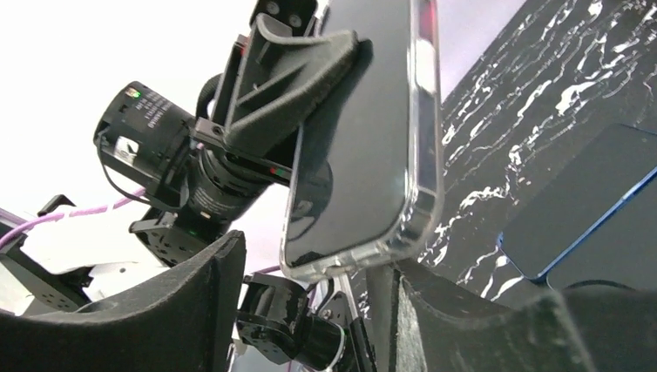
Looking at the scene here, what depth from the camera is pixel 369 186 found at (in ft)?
0.346

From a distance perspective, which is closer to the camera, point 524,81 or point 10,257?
point 10,257

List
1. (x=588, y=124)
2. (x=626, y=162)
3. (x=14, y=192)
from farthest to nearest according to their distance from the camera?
(x=14, y=192), (x=588, y=124), (x=626, y=162)

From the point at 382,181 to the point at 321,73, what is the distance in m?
0.068

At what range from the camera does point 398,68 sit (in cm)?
11.2

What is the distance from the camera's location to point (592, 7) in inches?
18.08

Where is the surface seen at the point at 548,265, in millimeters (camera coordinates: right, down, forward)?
(179, 64, 306)

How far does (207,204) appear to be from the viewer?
278mm

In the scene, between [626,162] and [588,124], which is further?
[588,124]

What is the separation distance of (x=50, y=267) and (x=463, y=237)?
0.462 meters

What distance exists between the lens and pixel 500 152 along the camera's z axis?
1.476 feet

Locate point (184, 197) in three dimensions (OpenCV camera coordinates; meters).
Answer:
(-0.112, 0.009, 0.292)

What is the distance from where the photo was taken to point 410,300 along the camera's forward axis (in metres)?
0.078

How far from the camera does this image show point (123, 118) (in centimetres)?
24.7

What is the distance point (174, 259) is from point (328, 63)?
252 mm

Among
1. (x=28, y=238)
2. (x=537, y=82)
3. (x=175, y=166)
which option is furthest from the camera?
(x=537, y=82)

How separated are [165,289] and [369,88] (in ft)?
0.279

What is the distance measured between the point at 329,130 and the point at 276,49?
8.9 centimetres

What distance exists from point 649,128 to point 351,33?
0.992ft

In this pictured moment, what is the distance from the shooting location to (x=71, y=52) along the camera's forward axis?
1.953 ft

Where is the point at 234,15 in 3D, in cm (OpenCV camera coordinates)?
(-14.9, -27.1, 60.0)

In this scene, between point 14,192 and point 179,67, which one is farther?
point 14,192

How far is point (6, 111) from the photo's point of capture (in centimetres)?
61.9
